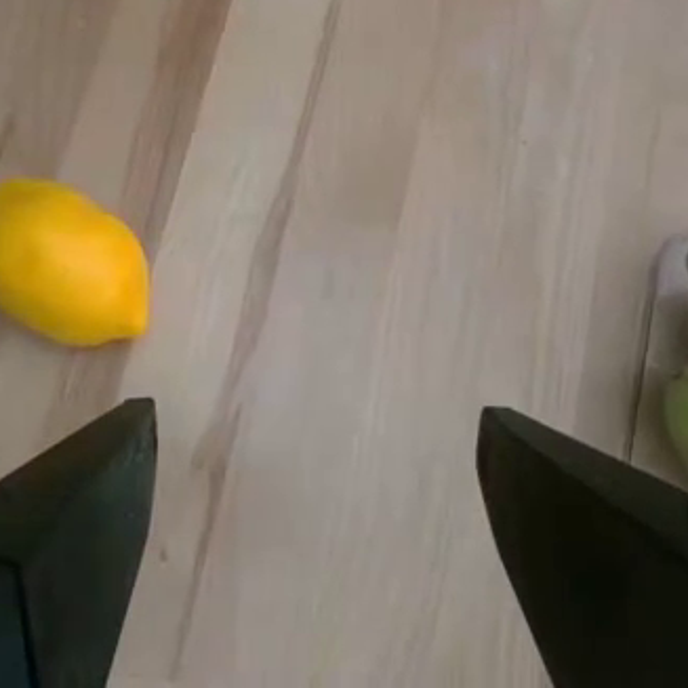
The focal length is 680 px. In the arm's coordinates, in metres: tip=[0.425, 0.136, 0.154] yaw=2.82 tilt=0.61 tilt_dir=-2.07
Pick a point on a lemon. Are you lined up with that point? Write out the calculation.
Lemon: at (59, 259)
Going straight down, the gripper lands at: (240, 458)
Gap right in the picture ≈ -0.064 m
Gap up in the picture ≈ 0.061 m
Picture right, in the arm's axes = (cos(yaw), sin(yaw)) = (cos(2.82), sin(2.82)) = (-0.949, 0.316)
Picture up, in the arm's axes = (-sin(yaw), cos(yaw)) = (-0.316, -0.949)
Move = gap right × picture right + gap up × picture up = -0.064 × (-0.949, 0.316) + 0.061 × (-0.316, -0.949) = (0.041, -0.078) m
Target = tip + move = (0.425, 0.136) + (0.041, -0.078) = (0.466, 0.058) m
Length of the move = √(0.041² + (-0.078)²) = 0.088 m
Lined up (within 0.02 m)? 0.088 ≥ 0.02, so no
